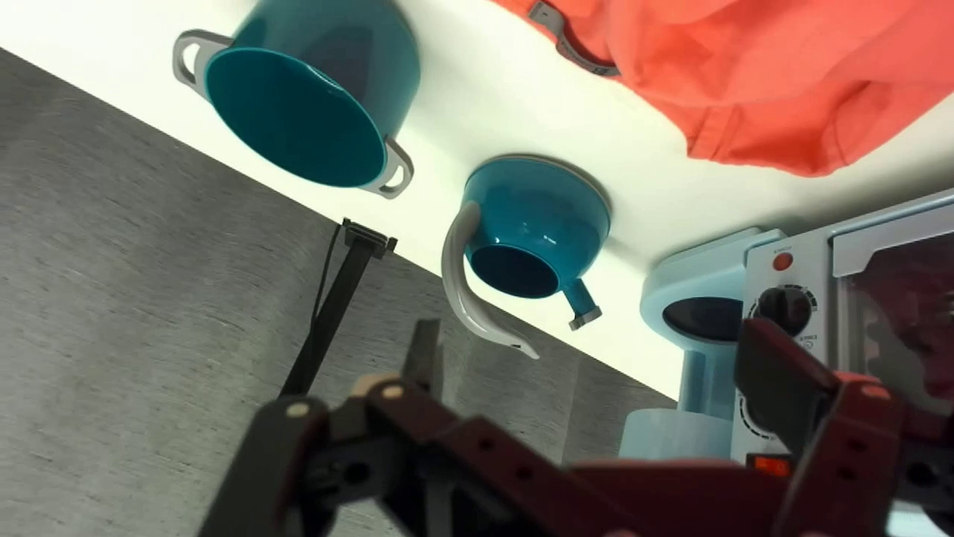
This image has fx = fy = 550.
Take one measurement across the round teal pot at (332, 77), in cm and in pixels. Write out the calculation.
Actual span ≈ 12.4 cm
Edges: (206, 98), (412, 98)
Span in the image = 412 − 206 = 206 px
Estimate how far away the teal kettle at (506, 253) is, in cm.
42.9
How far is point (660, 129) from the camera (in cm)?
36.1
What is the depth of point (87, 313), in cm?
70.6
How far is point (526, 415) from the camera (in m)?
0.920
